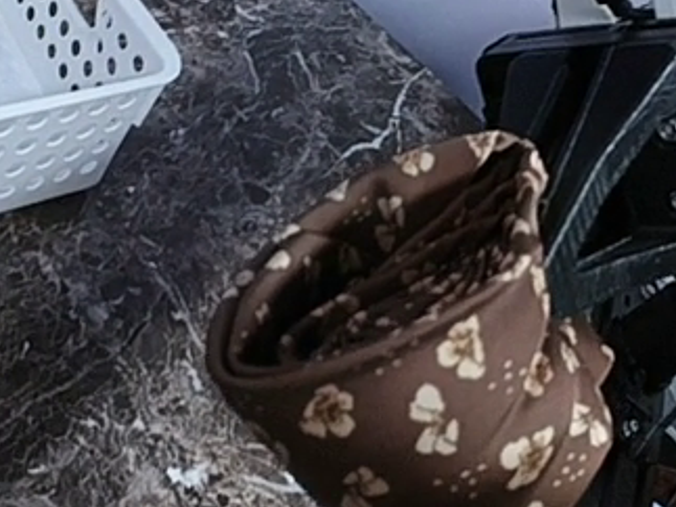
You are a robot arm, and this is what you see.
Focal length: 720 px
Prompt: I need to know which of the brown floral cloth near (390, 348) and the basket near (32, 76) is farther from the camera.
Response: the basket

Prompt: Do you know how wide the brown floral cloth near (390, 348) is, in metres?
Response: about 0.057 metres

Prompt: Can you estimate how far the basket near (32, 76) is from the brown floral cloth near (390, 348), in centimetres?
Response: about 31.3 centimetres

